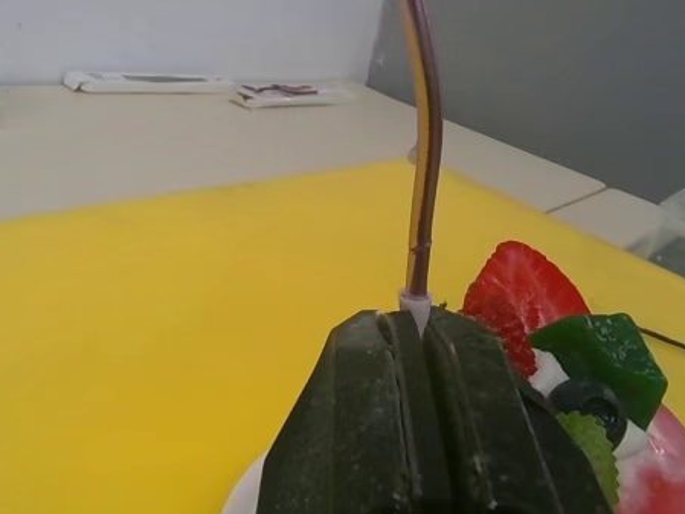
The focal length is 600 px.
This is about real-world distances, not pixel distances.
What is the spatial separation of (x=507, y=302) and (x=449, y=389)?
67mm

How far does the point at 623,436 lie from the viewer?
11.2 cm

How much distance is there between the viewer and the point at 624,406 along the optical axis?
116mm

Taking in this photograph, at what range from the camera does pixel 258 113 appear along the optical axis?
612mm

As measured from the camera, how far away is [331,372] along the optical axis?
7.0 centimetres

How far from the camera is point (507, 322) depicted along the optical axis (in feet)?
0.405

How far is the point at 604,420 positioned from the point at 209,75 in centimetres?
65.5

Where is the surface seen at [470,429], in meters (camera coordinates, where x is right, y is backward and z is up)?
(0.013, -0.061, -0.018)

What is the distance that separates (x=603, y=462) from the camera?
0.318ft

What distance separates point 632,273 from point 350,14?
56.3 cm

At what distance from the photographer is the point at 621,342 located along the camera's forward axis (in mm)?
119

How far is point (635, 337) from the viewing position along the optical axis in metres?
0.121

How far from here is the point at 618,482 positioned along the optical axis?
4.05 inches

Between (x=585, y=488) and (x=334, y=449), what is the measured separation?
0.025 m

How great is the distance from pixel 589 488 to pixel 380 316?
0.114ft

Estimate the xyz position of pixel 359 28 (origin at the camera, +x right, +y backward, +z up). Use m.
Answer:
(0.024, -0.841, 0.314)

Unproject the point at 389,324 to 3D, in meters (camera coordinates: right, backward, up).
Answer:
(0.007, -0.082, -0.009)
